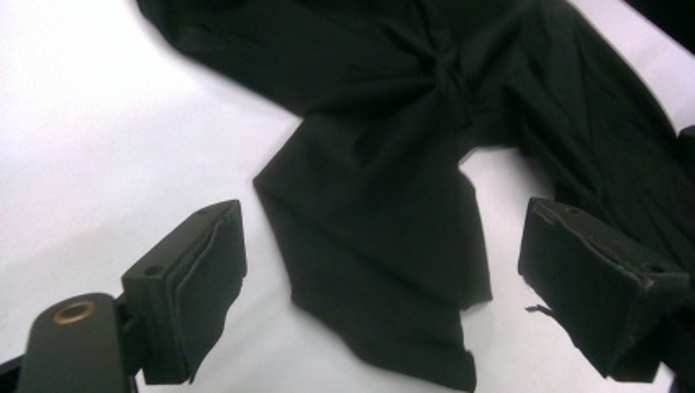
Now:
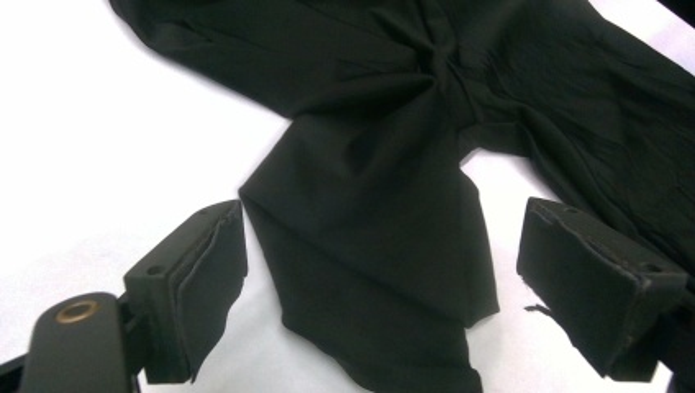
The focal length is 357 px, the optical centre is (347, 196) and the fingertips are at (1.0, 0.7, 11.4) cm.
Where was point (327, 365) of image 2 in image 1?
[331, 340]
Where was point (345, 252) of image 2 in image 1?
[350, 239]
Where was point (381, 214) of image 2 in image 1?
[385, 206]
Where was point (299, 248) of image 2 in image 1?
[308, 233]
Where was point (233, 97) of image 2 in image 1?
[249, 95]
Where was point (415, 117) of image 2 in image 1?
[418, 118]
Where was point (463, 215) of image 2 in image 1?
[460, 210]
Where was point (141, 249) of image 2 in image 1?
[163, 229]
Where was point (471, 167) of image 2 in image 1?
[468, 167]
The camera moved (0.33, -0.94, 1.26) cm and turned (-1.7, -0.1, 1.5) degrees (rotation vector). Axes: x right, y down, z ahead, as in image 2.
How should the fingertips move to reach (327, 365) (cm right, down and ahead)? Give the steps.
Match in image 1: (331, 340)
Lens distortion: small
Without the rotation = (331, 340) rotated by (1.7, 0.1, -1.5) degrees = (335, 328)
Disparity in y = 328 − 365 = -37 px
Pixels from centre = 328 − 196 = 132 px
Depth = (focal length × move down − pixels from centre × move ahead) ÷ disparity = (357 × (-0.94) − 132 × 1.26) ÷ (-37) = (-335.58 − 166.32) ÷ (-37) = -501.9 ÷ (-37) = 13.6 cm
Right of the camera = (x − centre x) × depth ÷ focal length = (327 − 347) × 13.6 ÷ 357 = -0.8 cm
Down from the camera = (y − centre y) × depth ÷ focal length = (365 − 196) × 13.6 ÷ 357 = 6.4 cm
From the fingertips = (right, down, depth) − fingertips = (-0.8, 6.4, 13.6) − (1.0, 0.7, 11.4) = (-1.8, 5.7, 2.2) cm
Would closing now pinch that exact spot? no
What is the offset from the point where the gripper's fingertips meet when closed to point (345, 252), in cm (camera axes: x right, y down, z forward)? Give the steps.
Match in image 1: (350, 239)
Lens distortion: small
Without the rotation = (350, 239) rotated by (1.7, 0.1, -1.5) degrees = (352, 228)
Disparity in y = 228 − 252 = -24 px
Pixels from centre = 228 − 196 = 32 px
Depth = (focal length × move down − pixels from centre × move ahead) ÷ disparity = (357 × (-0.94) − 32 × 1.26) ÷ (-24) = (-335.58 − 40.32) ÷ (-24) = -375.9 ÷ (-24) = 15.7 cm
Right of the camera = (x − centre x) × depth ÷ focal length = (345 − 347) × 15.7 ÷ 357 = -0.1 cm
Down from the camera = (y − centre y) × depth ÷ focal length = (252 − 196) × 15.7 ÷ 357 = 2.5 cm
From the fingertips = (right, down, depth) − fingertips = (-0.1, 2.5, 15.7) − (1.0, 0.7, 11.4) = (-1.1, 1.8, 4.3) cm
Would closing now pinch that exact spot? no
